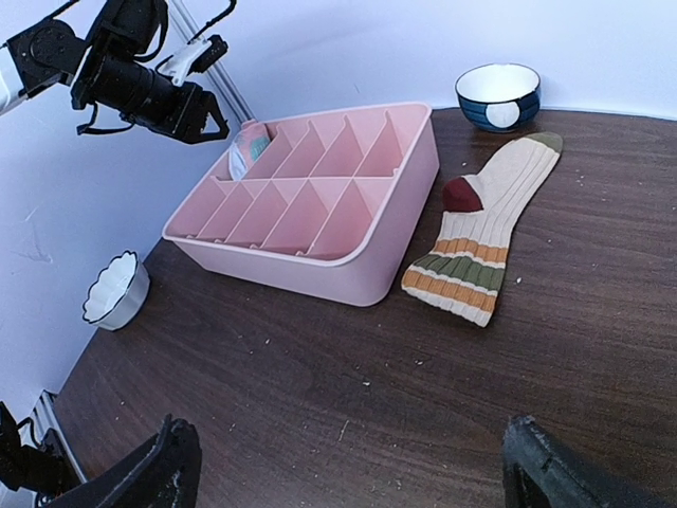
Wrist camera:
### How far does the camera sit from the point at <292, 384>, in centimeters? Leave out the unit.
31.5

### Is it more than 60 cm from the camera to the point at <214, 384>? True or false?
False.

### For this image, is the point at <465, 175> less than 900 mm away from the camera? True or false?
True.

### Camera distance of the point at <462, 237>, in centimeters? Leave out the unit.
33.3

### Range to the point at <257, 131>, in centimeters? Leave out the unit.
48.6

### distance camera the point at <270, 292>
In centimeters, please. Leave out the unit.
40.2

